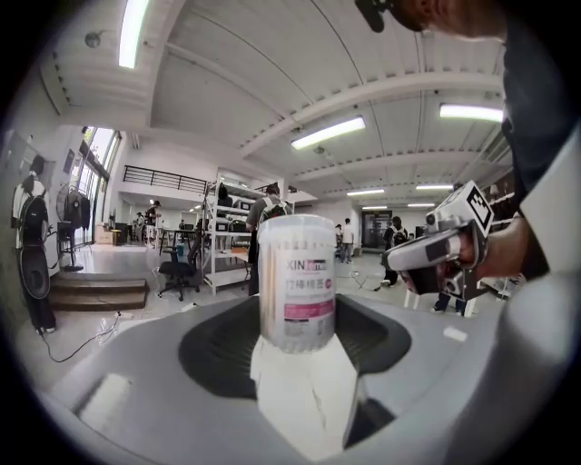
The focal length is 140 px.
(1) Which sits further from the lens, point [204, 225] or point [356, 252]? Answer in a sentence.
Solution: My answer is point [356, 252].
(2) is point [339, 210] closer than 2 meters to the camera
Write 1 for yes and 0 for no.
Solution: 0
(3) I'd like the distance from the camera to point [306, 166]. Tell me briefly.
Solution: 3.53 meters from the camera.
(4) What's the distance to point [331, 192] from the camera position? Tell me briefly.
Solution: Maybe 5.39 meters.
(5) Compute the depth of point [310, 113] in camera coordinates. Tell me briefly.
Solution: Depth: 1.54 meters.
